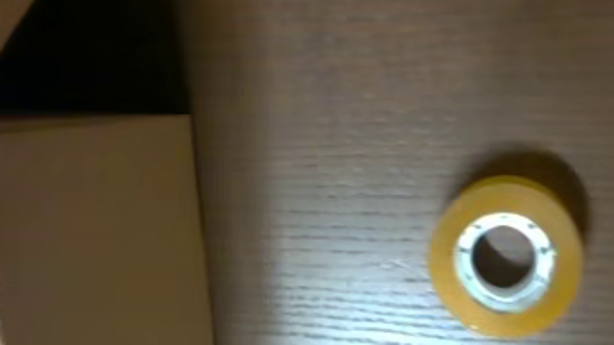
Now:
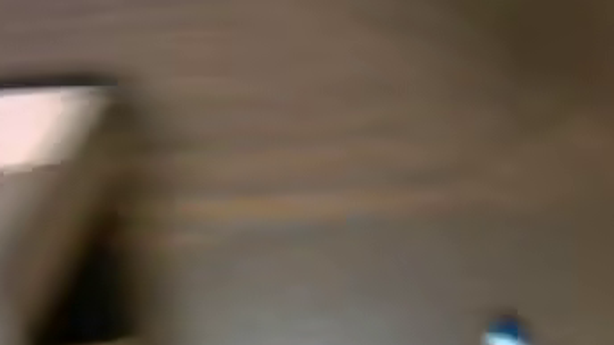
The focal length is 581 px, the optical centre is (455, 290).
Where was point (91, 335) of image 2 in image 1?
[129, 102]
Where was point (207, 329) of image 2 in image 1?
[291, 116]
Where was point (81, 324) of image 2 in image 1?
[114, 83]
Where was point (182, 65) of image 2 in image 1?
out of view
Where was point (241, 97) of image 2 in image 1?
out of view
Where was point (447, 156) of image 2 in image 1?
out of view
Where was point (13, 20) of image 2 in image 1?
out of view
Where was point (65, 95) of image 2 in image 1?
out of view
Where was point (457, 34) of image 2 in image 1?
out of view
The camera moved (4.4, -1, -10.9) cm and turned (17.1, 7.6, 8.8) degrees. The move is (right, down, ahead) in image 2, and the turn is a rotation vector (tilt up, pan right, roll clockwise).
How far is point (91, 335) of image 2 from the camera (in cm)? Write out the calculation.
In image 1: (129, 102)
Lens distortion: small
With the camera's turn undone = (129, 102) rotated by (-17.1, -7.6, -8.8) degrees = (21, 333)
Parallax in x = 21 - 91 = -70 px
Pixels from centre = 21 - 455 = -434 px
Depth = (focal length * move right - pixels from centre * move ahead) / parallax = (581 * 4.4 - (-434) * (-10.9)) / (-70) = (2556.4 - 4730.6) / (-70) = -2174.2 / (-70) = 31.1 cm
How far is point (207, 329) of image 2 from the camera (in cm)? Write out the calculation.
In image 1: (291, 116)
Lens distortion: small
With the camera's turn undone = (291, 116) rotated by (-17.1, -7.6, -8.8) degrees = (200, 323)
Parallax in x = 200 - 207 = -7 px, too small to triangulate
Estimated depth: about 31.7 cm
